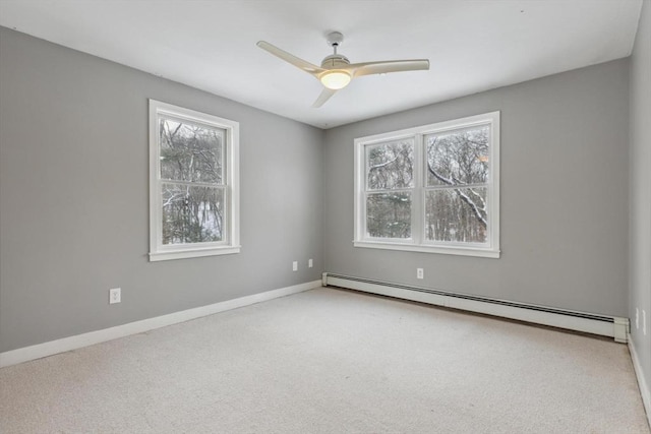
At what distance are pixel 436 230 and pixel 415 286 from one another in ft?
2.48

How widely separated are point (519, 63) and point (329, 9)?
190 cm

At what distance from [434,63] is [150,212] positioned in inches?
119

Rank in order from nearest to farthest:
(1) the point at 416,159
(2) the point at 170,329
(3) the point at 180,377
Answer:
(3) the point at 180,377 → (2) the point at 170,329 → (1) the point at 416,159

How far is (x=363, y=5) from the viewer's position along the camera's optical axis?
7.47ft

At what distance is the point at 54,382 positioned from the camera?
225cm

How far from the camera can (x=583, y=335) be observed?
3.08 m

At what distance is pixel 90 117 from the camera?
292cm

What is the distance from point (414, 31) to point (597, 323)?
9.84 ft

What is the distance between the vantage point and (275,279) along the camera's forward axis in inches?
181

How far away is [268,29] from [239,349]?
98.9 inches

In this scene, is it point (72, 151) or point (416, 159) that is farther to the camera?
point (416, 159)

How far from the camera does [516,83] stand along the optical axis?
11.6ft

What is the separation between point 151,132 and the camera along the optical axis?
10.9 ft

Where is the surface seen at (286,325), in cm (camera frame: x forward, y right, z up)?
(340, -39, -108)

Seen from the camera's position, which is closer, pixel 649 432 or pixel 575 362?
pixel 649 432

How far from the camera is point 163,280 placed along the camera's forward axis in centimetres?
343

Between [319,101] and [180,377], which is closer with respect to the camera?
[180,377]

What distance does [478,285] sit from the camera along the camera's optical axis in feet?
12.5

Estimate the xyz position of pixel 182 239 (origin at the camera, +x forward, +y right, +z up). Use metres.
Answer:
(3.70, -1.54, -0.24)

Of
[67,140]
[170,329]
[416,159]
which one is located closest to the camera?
[67,140]

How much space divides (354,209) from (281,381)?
306 centimetres

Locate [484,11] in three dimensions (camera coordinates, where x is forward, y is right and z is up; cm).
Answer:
(234, 109, 140)
